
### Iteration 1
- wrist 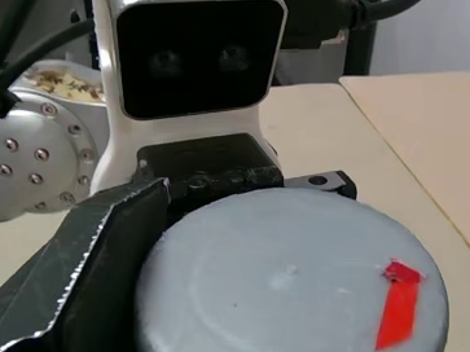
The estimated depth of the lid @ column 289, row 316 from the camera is 2.9 inches.

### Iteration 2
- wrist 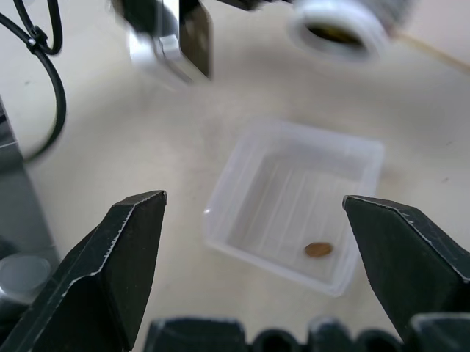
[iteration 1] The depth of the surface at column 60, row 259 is 2.7 inches.
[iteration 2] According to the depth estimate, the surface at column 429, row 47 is 10.6 inches from the camera.
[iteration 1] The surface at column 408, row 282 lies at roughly 3.0 inches from the camera.
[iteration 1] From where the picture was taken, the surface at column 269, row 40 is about 5.1 inches away.
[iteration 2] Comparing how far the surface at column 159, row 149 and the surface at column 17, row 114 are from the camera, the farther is the surface at column 17, row 114.
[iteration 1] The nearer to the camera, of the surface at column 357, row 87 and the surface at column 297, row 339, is the surface at column 297, row 339.
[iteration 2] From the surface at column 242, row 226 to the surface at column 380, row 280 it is 6.1 inches.
